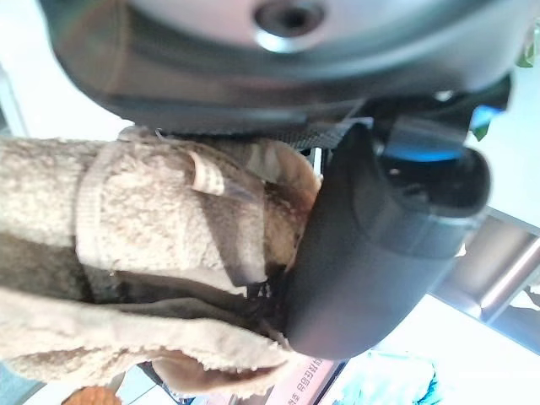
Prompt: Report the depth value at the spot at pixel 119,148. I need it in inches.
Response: 3.1

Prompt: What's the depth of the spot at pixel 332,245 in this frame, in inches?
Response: 2.7

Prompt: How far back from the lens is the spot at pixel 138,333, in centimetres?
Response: 7.9

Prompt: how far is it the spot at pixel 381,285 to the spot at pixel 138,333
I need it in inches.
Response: 2.9

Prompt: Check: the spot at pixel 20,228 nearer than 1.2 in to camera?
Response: No

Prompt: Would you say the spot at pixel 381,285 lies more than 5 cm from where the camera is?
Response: Yes

